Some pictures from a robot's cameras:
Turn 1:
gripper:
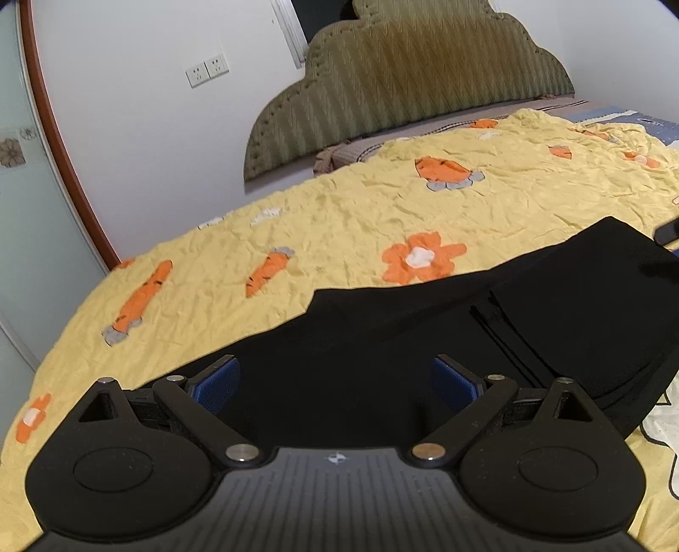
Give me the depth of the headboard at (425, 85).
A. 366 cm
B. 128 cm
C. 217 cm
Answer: B.
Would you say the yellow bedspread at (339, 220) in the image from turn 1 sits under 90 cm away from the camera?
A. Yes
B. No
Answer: A.
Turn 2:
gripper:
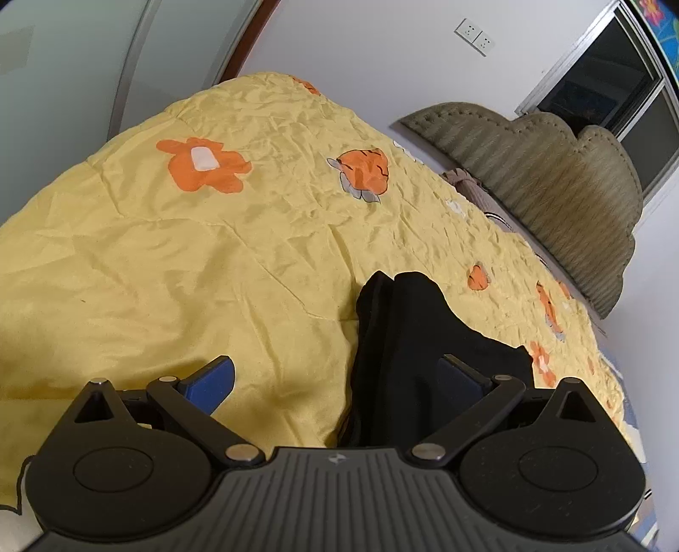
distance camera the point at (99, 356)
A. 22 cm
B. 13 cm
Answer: B.
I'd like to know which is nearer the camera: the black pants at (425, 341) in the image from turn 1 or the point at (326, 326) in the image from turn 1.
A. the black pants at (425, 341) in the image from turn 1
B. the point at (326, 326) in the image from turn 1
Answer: A.
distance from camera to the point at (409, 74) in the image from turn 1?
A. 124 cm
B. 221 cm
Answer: A.
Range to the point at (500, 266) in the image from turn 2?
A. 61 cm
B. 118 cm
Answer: A.
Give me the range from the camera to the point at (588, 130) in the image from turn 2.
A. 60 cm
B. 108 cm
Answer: B.
